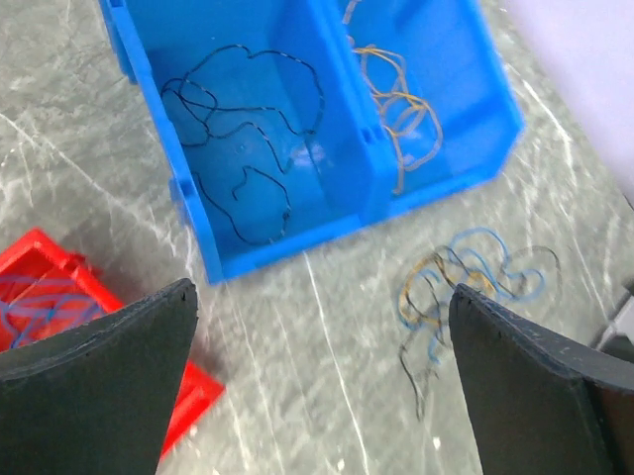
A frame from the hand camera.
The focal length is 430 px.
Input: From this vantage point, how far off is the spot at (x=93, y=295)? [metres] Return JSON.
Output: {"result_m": 0.293}
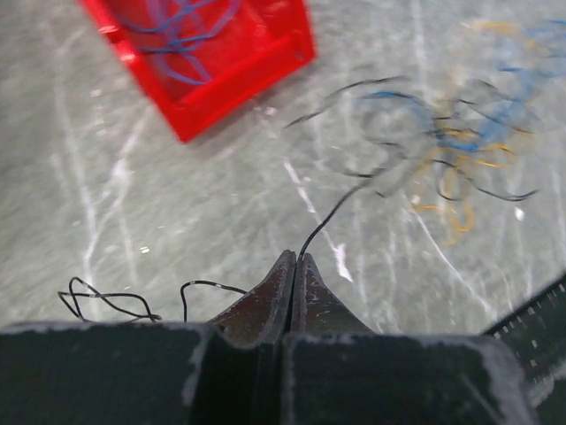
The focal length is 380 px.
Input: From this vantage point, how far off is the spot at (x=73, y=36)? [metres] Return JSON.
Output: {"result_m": 0.288}
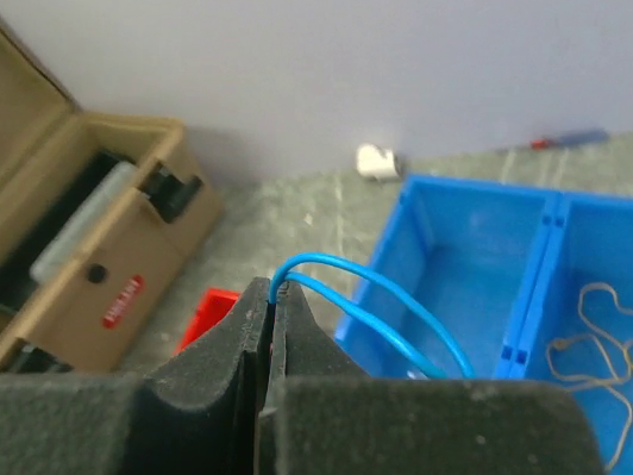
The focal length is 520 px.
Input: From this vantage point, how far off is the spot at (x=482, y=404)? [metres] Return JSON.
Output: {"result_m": 0.033}
